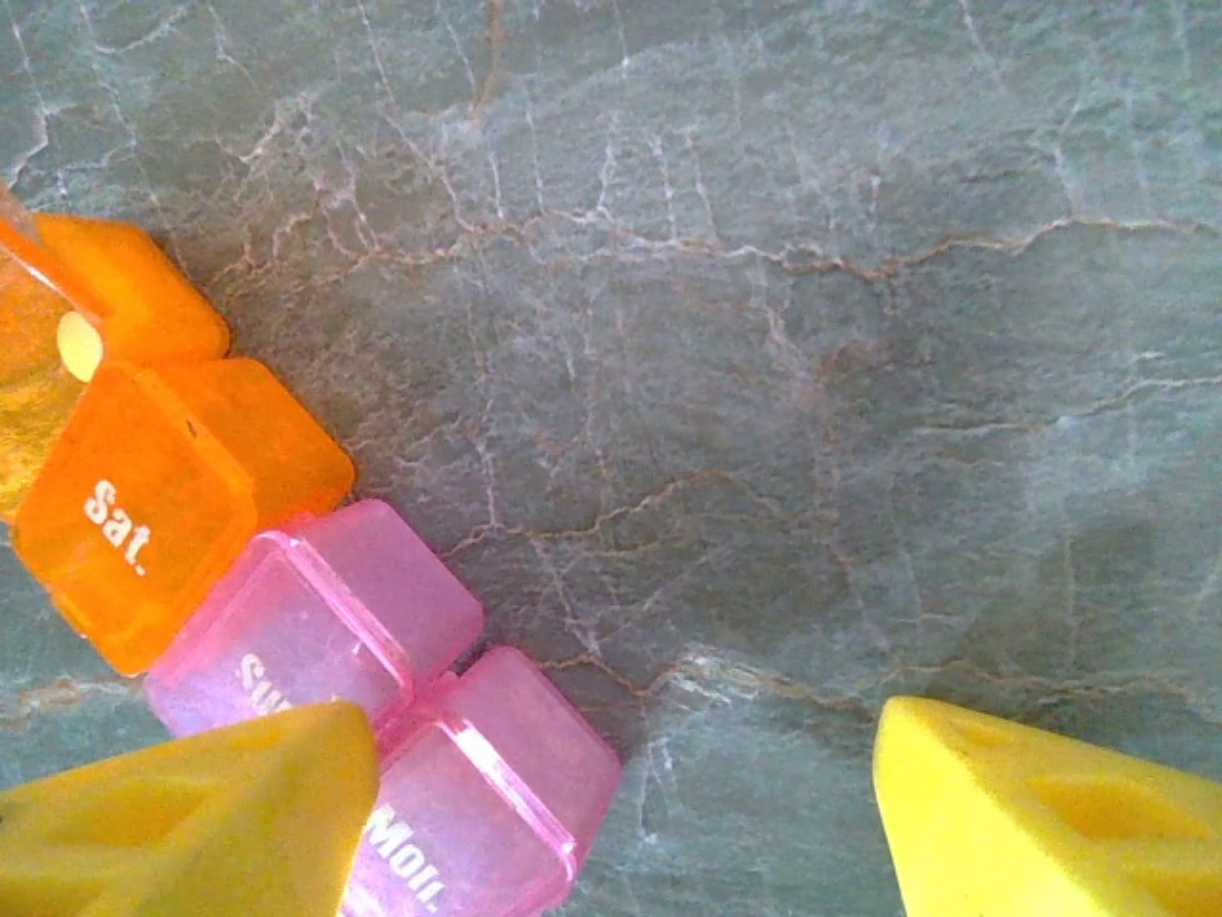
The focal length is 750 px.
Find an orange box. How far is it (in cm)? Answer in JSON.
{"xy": [180, 459], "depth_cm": 9.3}
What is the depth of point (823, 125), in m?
0.082
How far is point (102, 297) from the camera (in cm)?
9.9
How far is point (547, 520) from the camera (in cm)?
10.3
